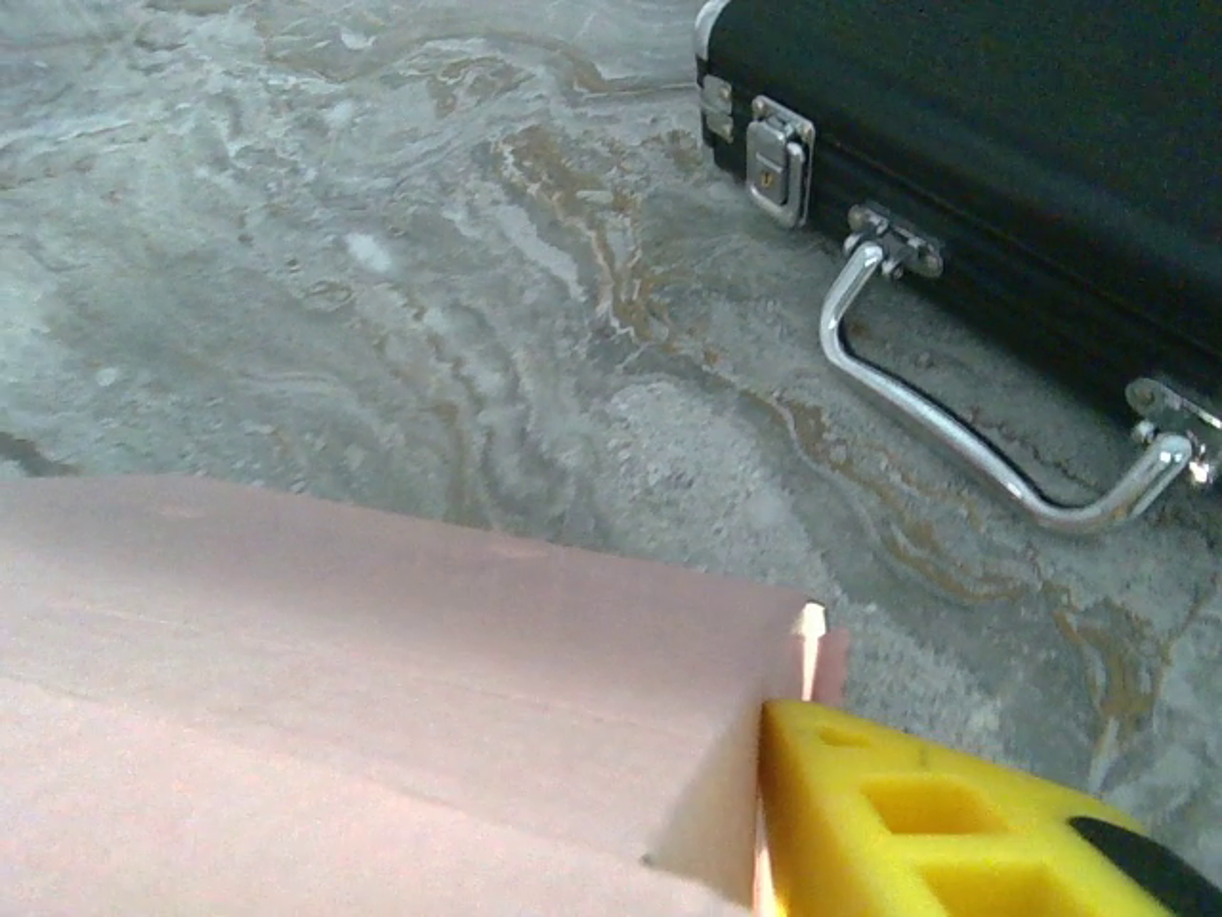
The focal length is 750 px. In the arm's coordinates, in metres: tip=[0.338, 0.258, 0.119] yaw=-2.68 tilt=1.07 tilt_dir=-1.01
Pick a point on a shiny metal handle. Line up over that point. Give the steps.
Shiny metal handle: at (1165, 459)
Spot straight below the gripper: (698, 851)
Error right in the picture ≈ 0.120 m
Error up in the picture ≈ 0.074 m
Picture right, in the arm's axes = (cos(yaw), sin(yaw)) = (cos(-2.68), sin(-2.68)) = (-0.895, -0.445)
Picture up, in the arm's axes = (-sin(yaw), cos(yaw)) = (0.445, -0.895)
Move = error right · picture right + error up · picture up = 0.120 · (-0.895, -0.445) + 0.074 · (0.445, -0.895) = (-0.074, -0.120) m
New position = tip + move = (0.338, 0.258) + (-0.074, -0.120) = (0.264, 0.138) m
Length of the move = √((-0.074)² + (-0.120)²) = 0.141 m
Lined up already (within 0.02 m)? 0.141 ≥ 0.02, so no
